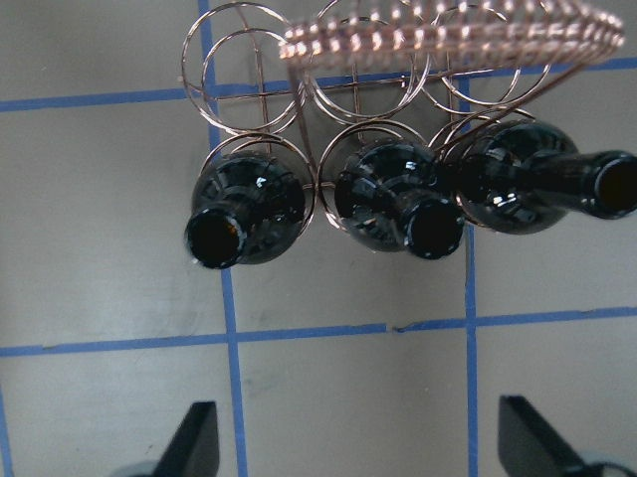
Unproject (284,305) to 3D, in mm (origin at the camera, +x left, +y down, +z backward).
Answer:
(40, 69, -454)

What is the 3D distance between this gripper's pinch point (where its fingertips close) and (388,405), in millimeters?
332

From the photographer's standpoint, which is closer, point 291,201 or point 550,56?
point 550,56

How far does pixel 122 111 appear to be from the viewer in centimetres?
43.1

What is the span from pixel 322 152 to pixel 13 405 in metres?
0.406

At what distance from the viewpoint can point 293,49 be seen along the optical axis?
12.8cm

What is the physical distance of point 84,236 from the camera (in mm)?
445

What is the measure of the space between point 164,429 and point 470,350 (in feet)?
1.050

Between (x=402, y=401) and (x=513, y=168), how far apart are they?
290mm

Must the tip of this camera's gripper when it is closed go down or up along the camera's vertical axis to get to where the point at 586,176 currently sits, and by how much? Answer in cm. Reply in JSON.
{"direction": "up", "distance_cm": 8.6}

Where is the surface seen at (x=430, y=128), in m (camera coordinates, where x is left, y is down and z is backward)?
(-0.099, -0.100, -0.432)

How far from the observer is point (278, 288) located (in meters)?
0.452

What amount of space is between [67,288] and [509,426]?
0.440 m

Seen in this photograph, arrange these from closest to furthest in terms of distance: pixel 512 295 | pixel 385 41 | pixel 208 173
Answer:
pixel 385 41 → pixel 208 173 → pixel 512 295

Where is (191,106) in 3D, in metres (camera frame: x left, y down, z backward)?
(0.125, -0.121, -0.431)

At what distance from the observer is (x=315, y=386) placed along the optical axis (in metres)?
0.464

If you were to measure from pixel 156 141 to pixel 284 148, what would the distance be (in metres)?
0.121

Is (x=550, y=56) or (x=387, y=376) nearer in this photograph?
(x=550, y=56)

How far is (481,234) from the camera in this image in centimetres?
44.6

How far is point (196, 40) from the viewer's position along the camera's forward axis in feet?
1.389

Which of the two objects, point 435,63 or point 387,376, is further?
point 387,376

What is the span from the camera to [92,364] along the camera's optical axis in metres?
0.461

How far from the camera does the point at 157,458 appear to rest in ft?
1.552

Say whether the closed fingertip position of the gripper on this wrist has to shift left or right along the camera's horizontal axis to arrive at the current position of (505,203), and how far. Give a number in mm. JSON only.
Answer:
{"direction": "right", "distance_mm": 96}

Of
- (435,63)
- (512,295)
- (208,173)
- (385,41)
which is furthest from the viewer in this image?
(512,295)

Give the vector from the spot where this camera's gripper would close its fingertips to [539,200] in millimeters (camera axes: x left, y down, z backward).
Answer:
(-105, -79, -86)

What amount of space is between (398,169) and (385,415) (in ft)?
0.977
